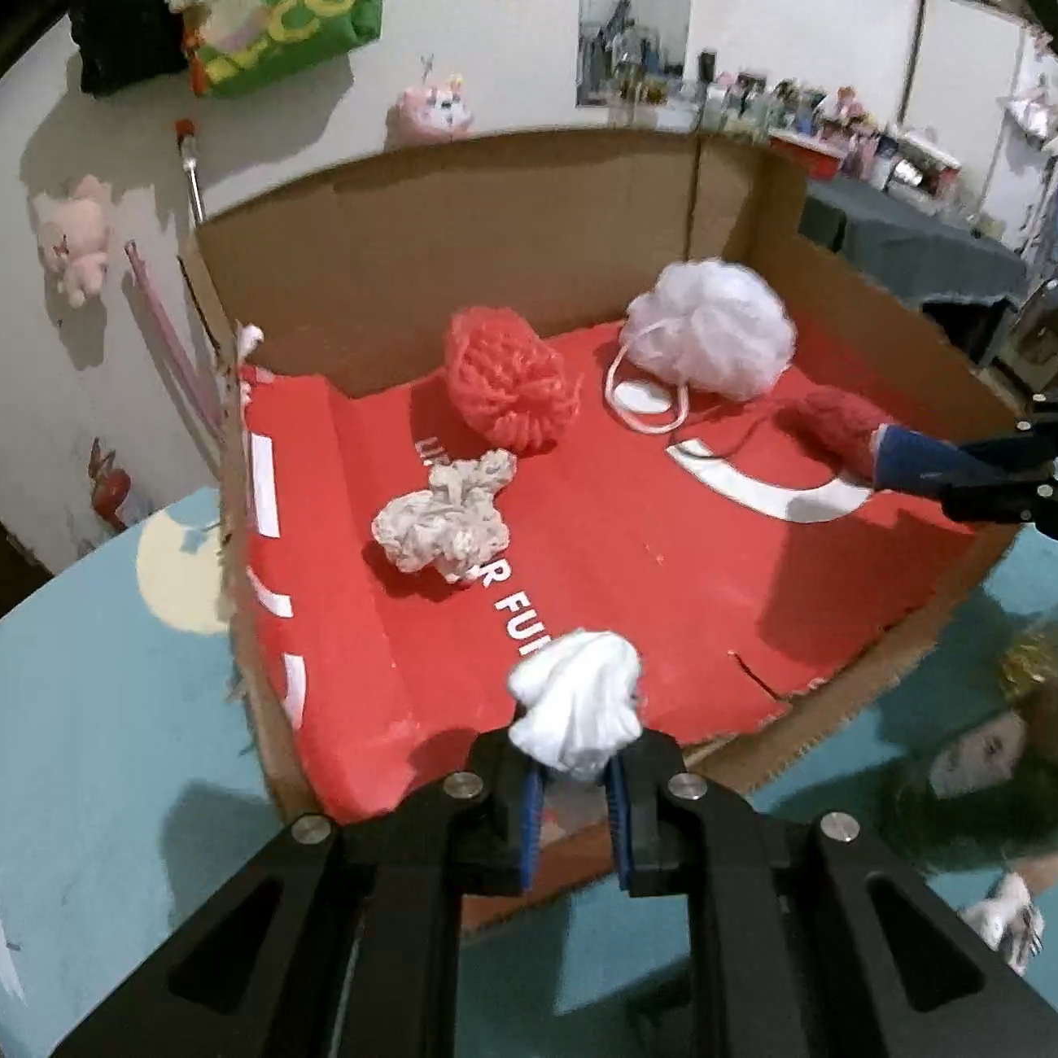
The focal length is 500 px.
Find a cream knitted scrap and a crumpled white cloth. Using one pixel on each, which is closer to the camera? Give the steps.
Cream knitted scrap: at (442, 522), depth ≈ 16.7 cm
Crumpled white cloth: at (578, 709), depth ≈ 9.1 cm
Compare the depths: 9.1 < 16.7
Closer to the camera: crumpled white cloth
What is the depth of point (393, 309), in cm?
22.8
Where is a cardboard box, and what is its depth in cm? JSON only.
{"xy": [491, 212], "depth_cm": 20.9}
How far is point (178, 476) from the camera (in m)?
0.983
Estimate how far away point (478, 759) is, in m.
0.088
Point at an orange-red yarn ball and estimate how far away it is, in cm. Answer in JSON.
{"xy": [511, 383], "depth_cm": 20.4}
